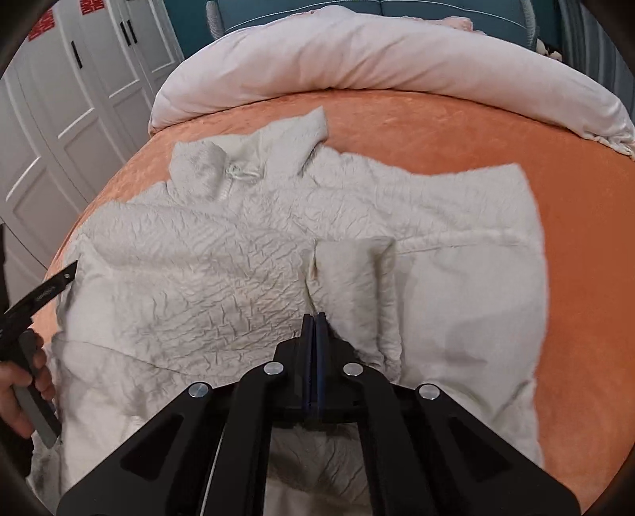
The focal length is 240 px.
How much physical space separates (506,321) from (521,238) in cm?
6.5

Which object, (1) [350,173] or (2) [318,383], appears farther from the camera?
(1) [350,173]

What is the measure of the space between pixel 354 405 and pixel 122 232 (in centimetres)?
21.7

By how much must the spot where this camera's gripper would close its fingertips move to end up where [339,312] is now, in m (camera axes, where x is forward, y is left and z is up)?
(-0.012, -0.010, 0.012)

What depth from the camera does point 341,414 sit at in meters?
0.07

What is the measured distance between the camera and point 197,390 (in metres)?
0.07

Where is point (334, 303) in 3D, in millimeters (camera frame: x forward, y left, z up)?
(121, -9, -20)

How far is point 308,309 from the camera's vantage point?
130 mm

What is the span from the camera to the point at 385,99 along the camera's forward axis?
396 mm

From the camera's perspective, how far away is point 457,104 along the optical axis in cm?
35.8

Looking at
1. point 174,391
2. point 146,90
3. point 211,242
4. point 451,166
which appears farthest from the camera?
point 146,90

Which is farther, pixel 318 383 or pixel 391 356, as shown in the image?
pixel 391 356

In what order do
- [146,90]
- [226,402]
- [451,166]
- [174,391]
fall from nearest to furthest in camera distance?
[226,402] < [174,391] < [451,166] < [146,90]

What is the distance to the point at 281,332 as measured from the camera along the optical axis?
0.417ft

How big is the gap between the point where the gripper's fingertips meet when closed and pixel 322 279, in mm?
27

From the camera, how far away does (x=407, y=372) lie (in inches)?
4.31

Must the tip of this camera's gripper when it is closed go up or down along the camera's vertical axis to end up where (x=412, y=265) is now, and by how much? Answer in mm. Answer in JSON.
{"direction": "up", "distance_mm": 35}

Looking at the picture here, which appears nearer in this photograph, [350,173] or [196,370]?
[196,370]

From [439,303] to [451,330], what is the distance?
17mm

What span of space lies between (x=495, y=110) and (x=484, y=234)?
0.46 m

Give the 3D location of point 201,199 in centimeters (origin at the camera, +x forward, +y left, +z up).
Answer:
(21.3, 11.0, 6.1)

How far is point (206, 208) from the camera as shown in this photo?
7.59 inches

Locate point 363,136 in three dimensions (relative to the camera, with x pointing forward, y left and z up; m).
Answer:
(0.305, -0.066, 0.175)

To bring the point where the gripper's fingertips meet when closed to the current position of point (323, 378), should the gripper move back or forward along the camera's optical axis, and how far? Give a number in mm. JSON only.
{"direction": "back", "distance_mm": 51}

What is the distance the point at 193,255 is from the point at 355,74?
517mm

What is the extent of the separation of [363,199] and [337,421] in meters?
0.14

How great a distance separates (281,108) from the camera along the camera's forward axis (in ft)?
1.50
